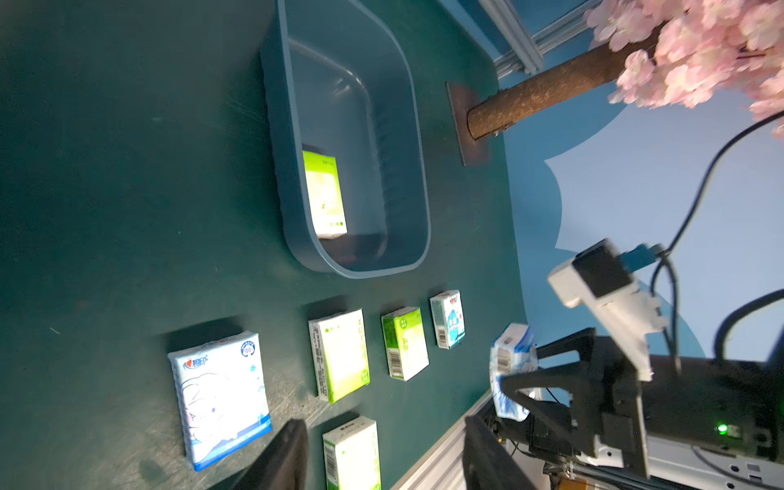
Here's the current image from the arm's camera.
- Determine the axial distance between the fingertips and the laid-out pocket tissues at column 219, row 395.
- approx. 66 mm
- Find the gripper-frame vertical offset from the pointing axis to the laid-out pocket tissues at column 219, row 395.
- 69 mm down
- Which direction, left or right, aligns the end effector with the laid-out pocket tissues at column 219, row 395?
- left
